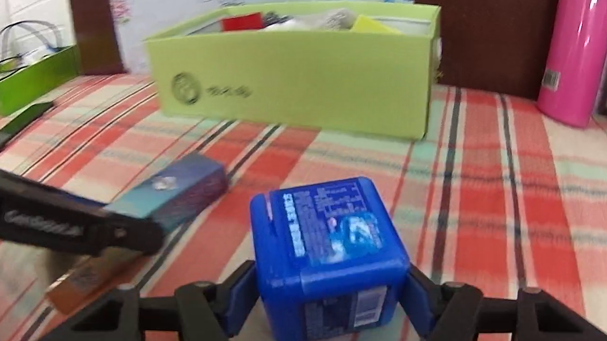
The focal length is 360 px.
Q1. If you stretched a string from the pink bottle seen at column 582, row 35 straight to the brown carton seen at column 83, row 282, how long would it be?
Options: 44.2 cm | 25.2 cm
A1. 44.2 cm

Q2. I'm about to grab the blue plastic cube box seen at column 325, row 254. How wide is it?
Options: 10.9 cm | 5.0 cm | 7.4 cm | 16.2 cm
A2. 5.0 cm

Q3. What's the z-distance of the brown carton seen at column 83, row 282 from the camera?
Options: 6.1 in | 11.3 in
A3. 6.1 in

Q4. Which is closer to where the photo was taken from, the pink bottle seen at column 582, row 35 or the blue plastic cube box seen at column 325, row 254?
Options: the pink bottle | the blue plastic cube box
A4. the blue plastic cube box

